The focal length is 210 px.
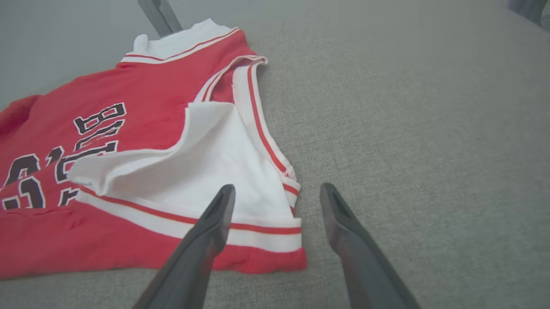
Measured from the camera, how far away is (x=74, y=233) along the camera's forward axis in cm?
14.6

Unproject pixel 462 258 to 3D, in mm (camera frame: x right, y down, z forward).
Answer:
(94, 43, 103)

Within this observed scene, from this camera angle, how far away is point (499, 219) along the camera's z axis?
10.6 cm

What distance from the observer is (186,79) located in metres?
0.214

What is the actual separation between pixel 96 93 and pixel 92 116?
0.116ft

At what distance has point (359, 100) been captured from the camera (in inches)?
6.52

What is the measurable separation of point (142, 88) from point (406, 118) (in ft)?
0.822

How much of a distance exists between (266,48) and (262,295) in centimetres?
23.3

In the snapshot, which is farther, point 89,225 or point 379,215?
point 89,225

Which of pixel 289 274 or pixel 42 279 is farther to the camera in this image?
pixel 42 279

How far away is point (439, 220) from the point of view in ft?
0.370

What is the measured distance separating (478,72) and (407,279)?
0.168 m

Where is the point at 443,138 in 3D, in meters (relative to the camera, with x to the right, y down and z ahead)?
(0.110, -0.021, 0.135)

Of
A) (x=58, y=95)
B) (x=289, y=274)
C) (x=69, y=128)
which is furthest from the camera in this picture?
(x=58, y=95)

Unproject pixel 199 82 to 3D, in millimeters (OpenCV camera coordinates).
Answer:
(-74, -88, 207)

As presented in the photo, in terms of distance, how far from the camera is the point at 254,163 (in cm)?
13.3

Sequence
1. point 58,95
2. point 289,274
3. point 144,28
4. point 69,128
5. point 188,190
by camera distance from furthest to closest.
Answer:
point 144,28 → point 58,95 → point 69,128 → point 188,190 → point 289,274

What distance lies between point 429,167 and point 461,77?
0.298 ft

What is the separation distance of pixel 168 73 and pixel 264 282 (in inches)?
9.10

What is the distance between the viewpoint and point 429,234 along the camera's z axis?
0.363ft

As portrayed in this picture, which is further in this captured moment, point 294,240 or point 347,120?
point 347,120

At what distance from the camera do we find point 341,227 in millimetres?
79

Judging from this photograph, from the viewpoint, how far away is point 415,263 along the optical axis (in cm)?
10.6
